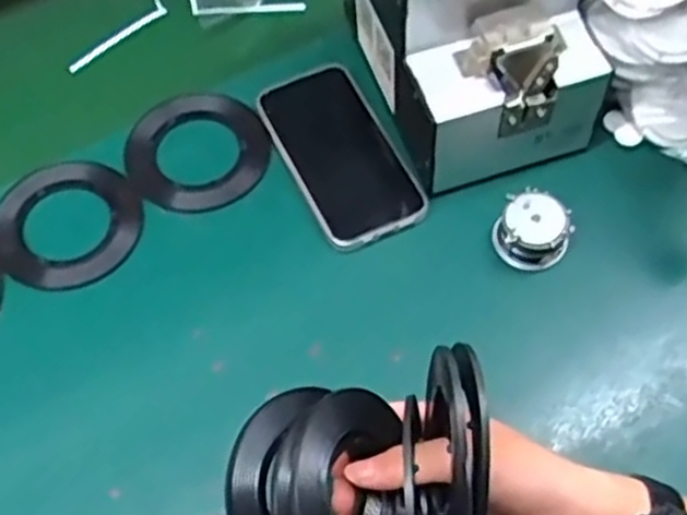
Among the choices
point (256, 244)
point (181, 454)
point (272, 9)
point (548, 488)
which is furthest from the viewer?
point (272, 9)

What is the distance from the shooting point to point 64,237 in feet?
1.900

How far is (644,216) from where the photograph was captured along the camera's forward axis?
0.565 m

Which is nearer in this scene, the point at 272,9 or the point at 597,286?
the point at 597,286

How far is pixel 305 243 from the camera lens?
1.796 feet

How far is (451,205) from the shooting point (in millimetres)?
559

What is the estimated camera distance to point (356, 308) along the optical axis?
0.526 metres

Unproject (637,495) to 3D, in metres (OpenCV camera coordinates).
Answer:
(0.155, 0.125, 0.402)

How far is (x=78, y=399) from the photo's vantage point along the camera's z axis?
0.523 meters

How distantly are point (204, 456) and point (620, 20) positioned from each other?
1.275 ft

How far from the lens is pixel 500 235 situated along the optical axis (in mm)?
539

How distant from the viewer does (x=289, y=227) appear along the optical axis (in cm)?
55.2

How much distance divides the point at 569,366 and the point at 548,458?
4.14 inches

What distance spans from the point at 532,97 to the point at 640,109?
0.345 ft

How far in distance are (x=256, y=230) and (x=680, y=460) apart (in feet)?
1.018

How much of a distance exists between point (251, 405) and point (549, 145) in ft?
0.892

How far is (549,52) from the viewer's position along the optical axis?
512 millimetres

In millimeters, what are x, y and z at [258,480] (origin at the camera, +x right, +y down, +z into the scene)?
(-41, 106, 377)

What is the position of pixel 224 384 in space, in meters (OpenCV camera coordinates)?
(-0.075, 0.082, 0.514)

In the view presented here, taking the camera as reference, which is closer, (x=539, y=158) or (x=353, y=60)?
(x=539, y=158)

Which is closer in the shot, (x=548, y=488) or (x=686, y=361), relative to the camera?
(x=548, y=488)

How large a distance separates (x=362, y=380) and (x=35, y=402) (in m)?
0.209

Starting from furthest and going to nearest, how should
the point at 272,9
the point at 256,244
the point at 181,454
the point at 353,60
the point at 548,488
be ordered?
the point at 272,9, the point at 353,60, the point at 256,244, the point at 181,454, the point at 548,488
